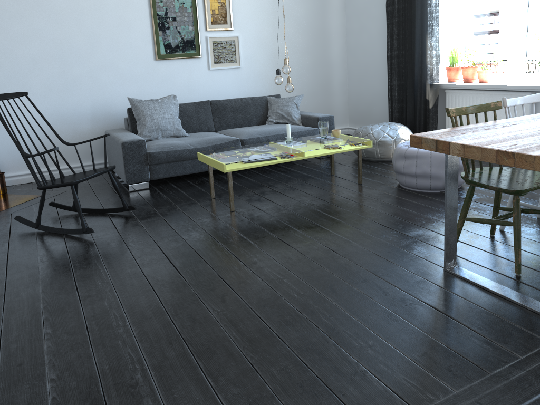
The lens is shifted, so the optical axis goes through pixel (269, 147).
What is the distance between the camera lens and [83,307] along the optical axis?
7.45 feet

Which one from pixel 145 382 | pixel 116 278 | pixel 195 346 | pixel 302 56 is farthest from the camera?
pixel 302 56

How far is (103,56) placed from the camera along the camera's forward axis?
5.14m

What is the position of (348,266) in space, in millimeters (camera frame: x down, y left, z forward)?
(654, -432, 2544)

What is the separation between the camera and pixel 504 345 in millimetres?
1795

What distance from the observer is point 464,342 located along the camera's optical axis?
183 centimetres

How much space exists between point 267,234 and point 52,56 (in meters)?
3.30

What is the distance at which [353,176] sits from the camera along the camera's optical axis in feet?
14.5

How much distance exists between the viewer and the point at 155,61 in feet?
17.8

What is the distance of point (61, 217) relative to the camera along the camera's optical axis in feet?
12.2

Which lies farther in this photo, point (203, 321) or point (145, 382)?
point (203, 321)

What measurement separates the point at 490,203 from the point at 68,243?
301 cm

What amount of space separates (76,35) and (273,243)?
3.46 meters

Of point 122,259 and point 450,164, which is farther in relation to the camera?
point 122,259

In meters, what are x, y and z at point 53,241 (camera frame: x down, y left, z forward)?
(0.65, 1.48, 3.18)

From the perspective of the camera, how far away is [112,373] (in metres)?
1.77

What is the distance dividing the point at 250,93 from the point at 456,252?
12.7 ft

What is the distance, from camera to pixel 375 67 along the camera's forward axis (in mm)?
6154

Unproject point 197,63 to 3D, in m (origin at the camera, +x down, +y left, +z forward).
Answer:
(-1.02, 0.88, 5.65)

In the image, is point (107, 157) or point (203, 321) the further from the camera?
point (107, 157)

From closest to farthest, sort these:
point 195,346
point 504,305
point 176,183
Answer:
point 195,346 → point 504,305 → point 176,183

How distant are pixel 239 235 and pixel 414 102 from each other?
10.6 feet

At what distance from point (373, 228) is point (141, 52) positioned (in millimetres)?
3507
